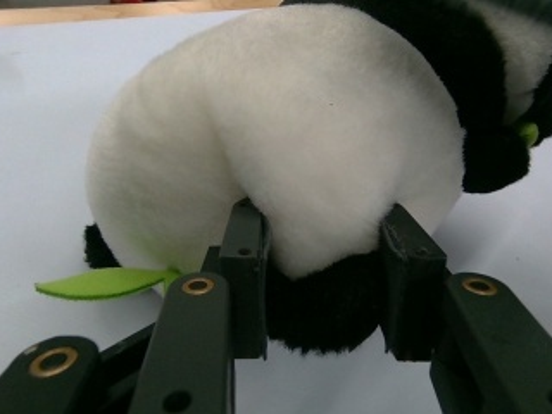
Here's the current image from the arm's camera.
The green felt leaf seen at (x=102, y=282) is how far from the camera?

12.3 cm

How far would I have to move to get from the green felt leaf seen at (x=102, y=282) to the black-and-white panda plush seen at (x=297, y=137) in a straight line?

7.9 cm

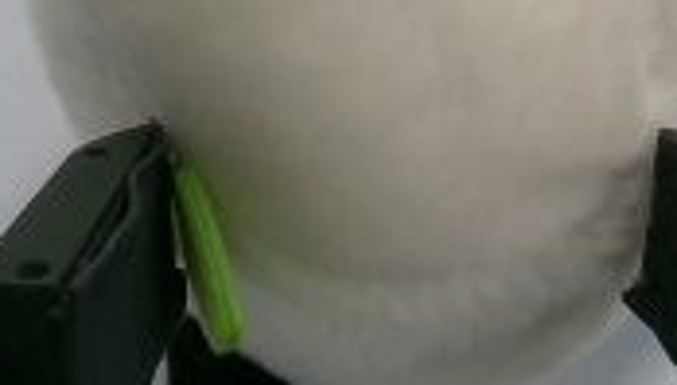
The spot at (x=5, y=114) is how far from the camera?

18.7 cm

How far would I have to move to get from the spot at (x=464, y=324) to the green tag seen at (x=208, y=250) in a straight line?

3.9 cm

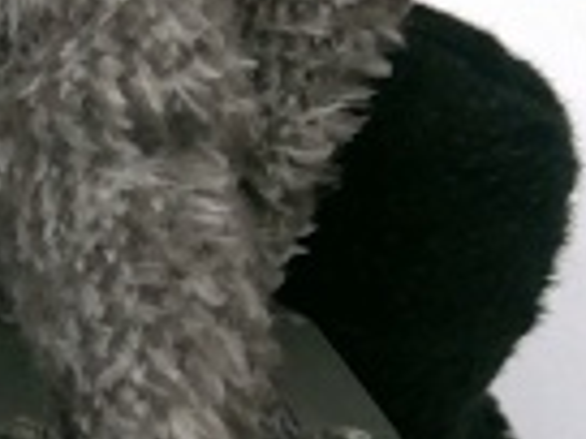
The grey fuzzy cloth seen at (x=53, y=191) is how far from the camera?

8.1 cm

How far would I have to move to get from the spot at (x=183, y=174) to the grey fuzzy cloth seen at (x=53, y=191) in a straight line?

1.1 cm

